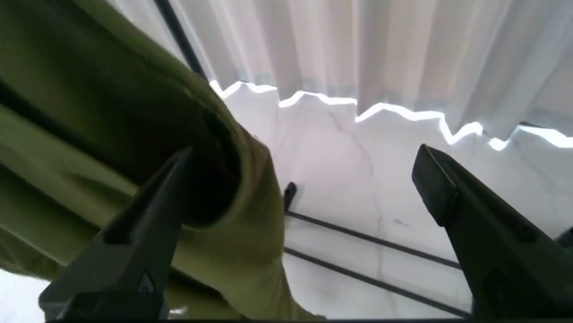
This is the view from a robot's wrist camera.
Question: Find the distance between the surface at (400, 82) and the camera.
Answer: 125.0 centimeters

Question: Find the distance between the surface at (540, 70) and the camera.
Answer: 90.8 centimeters

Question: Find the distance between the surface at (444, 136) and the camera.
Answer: 125.5 centimeters

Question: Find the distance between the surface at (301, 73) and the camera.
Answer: 146.6 centimeters

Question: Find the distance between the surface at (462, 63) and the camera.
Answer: 105.9 centimeters

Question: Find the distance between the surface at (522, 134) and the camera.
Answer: 118.9 centimeters

